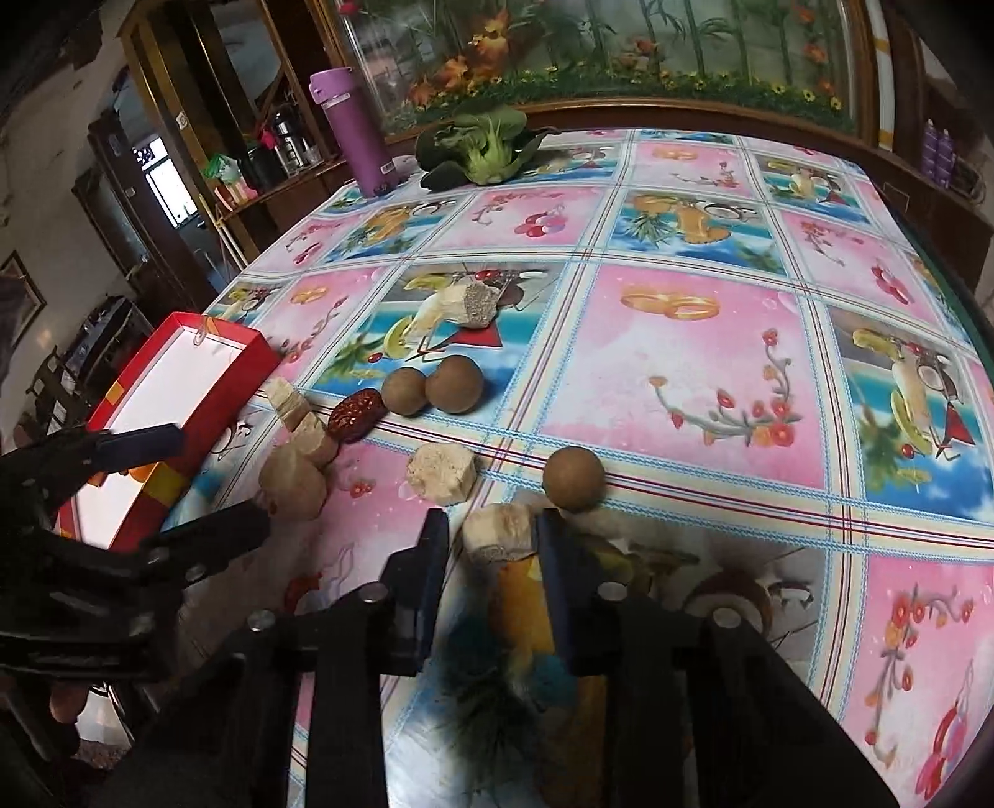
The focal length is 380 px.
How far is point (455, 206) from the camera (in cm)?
33.2
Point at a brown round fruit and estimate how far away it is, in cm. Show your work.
Position in the image: (574, 472)
Edges: (573, 446), (573, 511)
Apparent size = 511 - 446 = 65 px
True size ≈ 2.1 cm
Depth = focal length · true size / apparent size = 380 · 2.1 / 65 = 12.3 cm
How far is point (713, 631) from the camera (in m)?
0.061
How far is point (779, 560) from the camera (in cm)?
9.4
